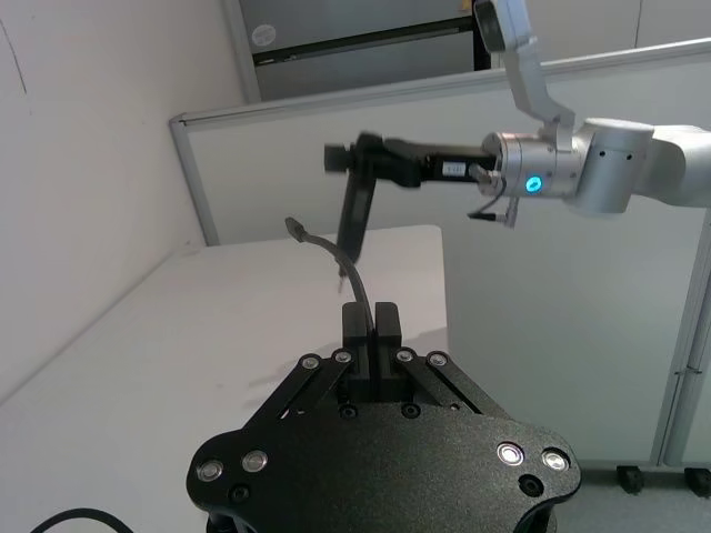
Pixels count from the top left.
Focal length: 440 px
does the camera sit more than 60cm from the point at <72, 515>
No.
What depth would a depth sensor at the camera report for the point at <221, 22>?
117.6cm.
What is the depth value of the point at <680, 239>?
86.6cm.
